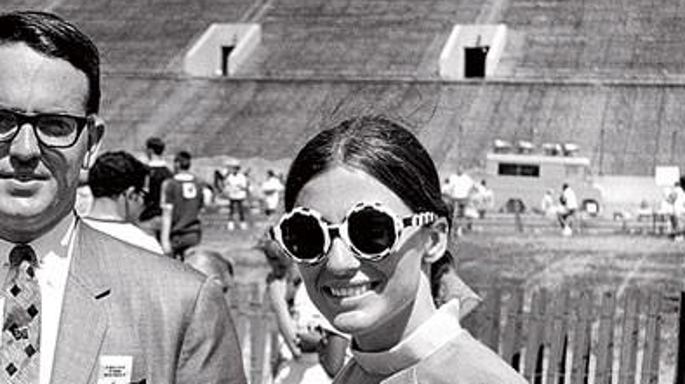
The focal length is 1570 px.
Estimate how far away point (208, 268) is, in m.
7.543
